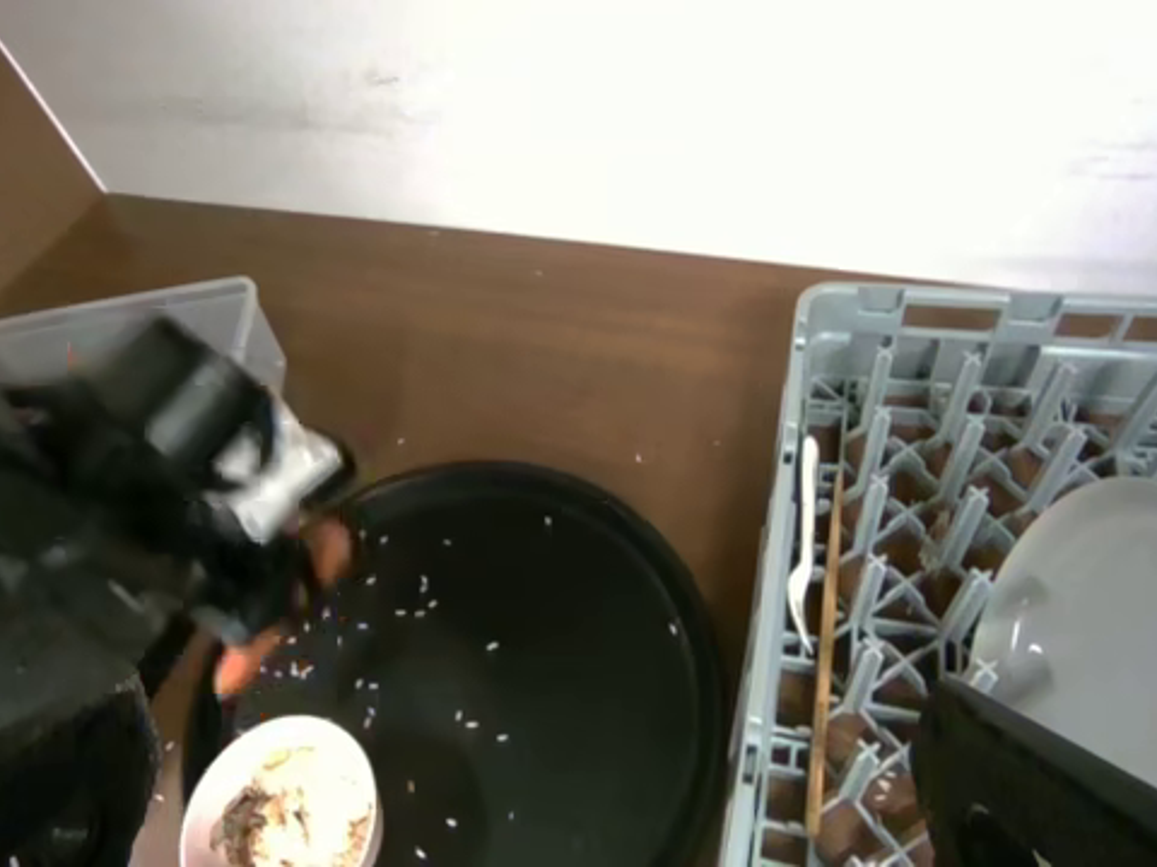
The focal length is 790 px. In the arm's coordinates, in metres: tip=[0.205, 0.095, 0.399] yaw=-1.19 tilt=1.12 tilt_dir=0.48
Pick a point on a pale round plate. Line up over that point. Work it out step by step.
Pale round plate: at (1126, 634)
Where the gripper would land: below the picture
Offset right in the picture ≈ 0.230 m
Offset up in the picture ≈ 0.126 m
Picture right, in the arm's axes = (cos(yaw), sin(yaw)) = (cos(-1.19), sin(-1.19)) = (0.372, -0.928)
Picture up, in the arm's axes = (-sin(yaw), cos(yaw)) = (0.928, 0.372)
Move = offset right · picture right + offset up · picture up = 0.230 · (0.372, -0.928) + 0.126 · (0.928, 0.372) = (0.202, -0.167) m
Target = tip + move = (0.205, 0.095) + (0.202, -0.167) = (0.407, -0.072) m
Length of the move = √(0.202² + (-0.167)²) = 0.262 m
Lined up before moving (within 0.02 m)? 0.262 ≥ 0.02, so no
